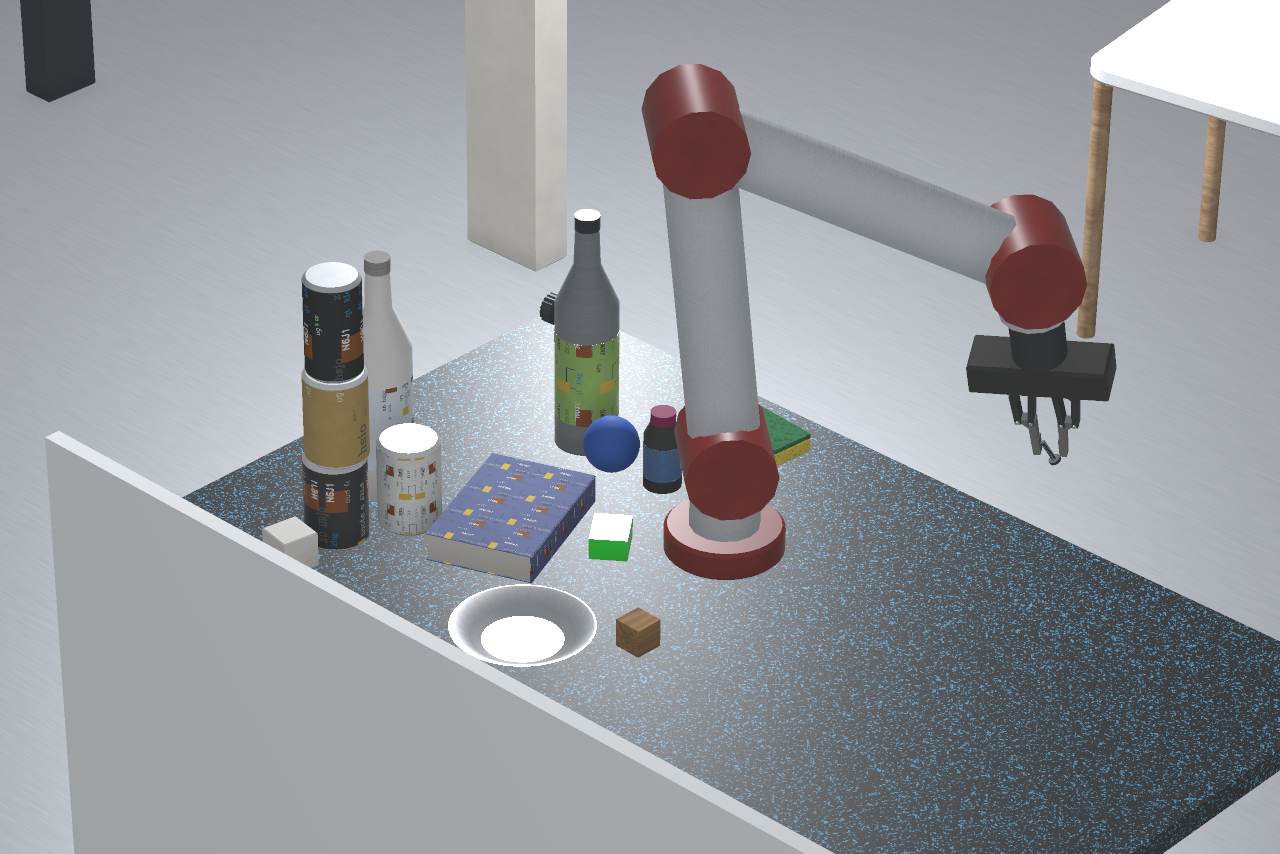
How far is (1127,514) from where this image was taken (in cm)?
618.0

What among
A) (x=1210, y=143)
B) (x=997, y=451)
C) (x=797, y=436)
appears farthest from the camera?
(x=1210, y=143)

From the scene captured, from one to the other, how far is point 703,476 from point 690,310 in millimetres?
200

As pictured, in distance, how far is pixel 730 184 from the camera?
4.653 metres

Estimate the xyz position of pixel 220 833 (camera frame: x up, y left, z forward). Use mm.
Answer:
(-458, 473, 4909)

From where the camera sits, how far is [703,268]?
4.722 meters

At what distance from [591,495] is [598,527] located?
89 millimetres

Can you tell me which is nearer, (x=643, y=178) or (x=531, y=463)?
(x=531, y=463)

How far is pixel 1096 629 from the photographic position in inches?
189.87

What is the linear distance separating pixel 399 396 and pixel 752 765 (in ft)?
2.211

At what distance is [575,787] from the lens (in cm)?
441.5

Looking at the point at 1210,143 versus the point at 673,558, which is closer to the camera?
the point at 673,558

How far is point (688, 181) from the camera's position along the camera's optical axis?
182.91 inches

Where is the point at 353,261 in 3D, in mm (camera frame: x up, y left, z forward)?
(258, 447, 6799)

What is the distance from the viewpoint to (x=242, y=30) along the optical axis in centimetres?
750.5

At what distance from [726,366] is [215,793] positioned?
75.0 cm

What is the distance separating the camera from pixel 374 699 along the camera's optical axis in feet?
15.098
